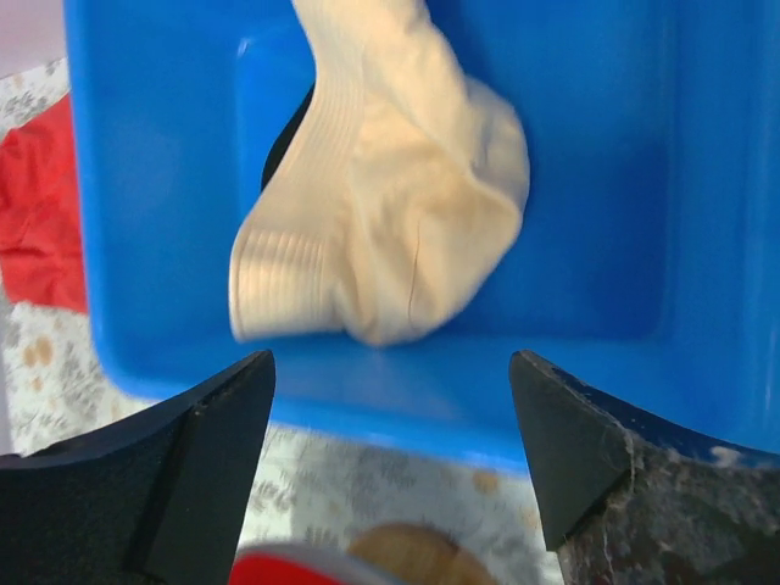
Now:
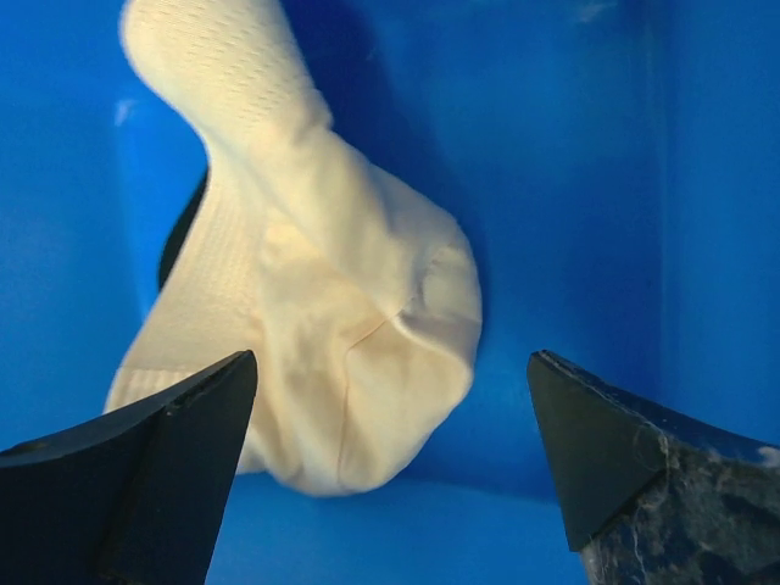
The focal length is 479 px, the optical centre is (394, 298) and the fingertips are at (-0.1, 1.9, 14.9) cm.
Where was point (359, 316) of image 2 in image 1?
[436, 173]
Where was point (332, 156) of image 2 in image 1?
[431, 44]
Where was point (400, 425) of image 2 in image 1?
[463, 266]
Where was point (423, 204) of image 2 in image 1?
[491, 91]
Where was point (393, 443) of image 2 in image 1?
[455, 281]
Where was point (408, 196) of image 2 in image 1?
[481, 85]
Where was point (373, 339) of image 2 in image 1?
[445, 193]
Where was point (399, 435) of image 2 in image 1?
[460, 274]
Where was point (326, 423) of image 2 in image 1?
[400, 274]
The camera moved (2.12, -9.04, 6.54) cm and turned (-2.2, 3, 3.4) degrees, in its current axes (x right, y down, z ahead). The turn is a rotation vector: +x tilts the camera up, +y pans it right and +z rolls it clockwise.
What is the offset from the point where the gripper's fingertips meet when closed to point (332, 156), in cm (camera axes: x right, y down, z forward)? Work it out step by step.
Match in image 1: (431, 44)
Lens distortion: small
With the camera's turn undone = (431, 44) rotated by (2.2, -3, -3.4) degrees = (390, 19)
Shift in y = 19 - 156 = -137 px
Pixels from centre = 19 - 298 = -279 px
Depth = (focal length · move down - pixels from centre · move ahead) / shift = (479 · (-9.04) - (-279) · 6.54) / (-137) = (-4330.16 - (-1824.66)) / (-137) = -2505.5 / (-137) = 18.3 cm
Right of the camera = (x - centre x) · depth / focal length = (332 - 394) · 18.3 / 479 = -2.4 cm
Down from the camera = (y - centre y) · depth / focal length = (156 - 298) · 18.3 / 479 = -5.4 cm
Offset = (right, down, depth) - fingertips = (-2.4, -5.4, 18.3) - (-0.1, 1.9, 14.9) = (-2.3, -7.3, 3.4) cm
Between the fingers? no
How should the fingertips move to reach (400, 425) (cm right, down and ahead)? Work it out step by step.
Match in image 1: (463, 266)
Lens distortion: small
With the camera's turn undone = (463, 266) rotated by (2.2, -3, -3.4) degrees = (435, 244)
Shift in y = 244 - 425 = -181 px
Pixels from centre = 244 - 298 = -54 px
Depth = (focal length · move down - pixels from centre · move ahead) / shift = (479 · (-9.04) - (-54) · 6.54) / (-181) = (-4330.16 - (-353.16)) / (-181) = -3977 / (-181) = 22.0 cm
Right of the camera = (x - centre x) · depth / focal length = (400 - 394) · 22.0 / 479 = 0.3 cm
Down from the camera = (y - centre y) · depth / focal length = (425 - 298) · 22.0 / 479 = 5.8 cm
Offset = (right, down, depth) - fingertips = (0.3, 5.8, 22.0) - (-0.1, 1.9, 14.9) = (0.4, 3.9, 7.1) cm
Between the fingers? no
